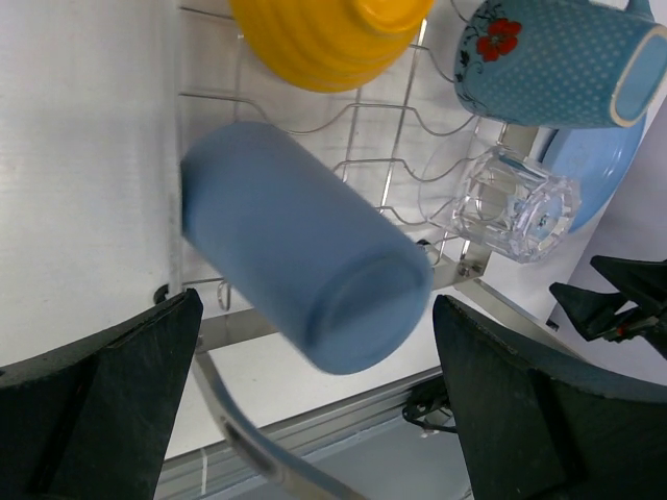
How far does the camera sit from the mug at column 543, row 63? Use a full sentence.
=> In this image, the depth of the mug at column 543, row 63 is roughly 23.6 cm.
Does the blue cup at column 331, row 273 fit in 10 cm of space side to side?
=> Yes
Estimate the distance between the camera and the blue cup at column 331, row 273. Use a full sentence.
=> The distance between the lens and the blue cup at column 331, row 273 is 13.8 cm.
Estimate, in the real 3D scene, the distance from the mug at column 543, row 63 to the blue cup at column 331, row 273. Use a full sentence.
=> The mug at column 543, row 63 and the blue cup at column 331, row 273 sit about 19.7 cm from each other.
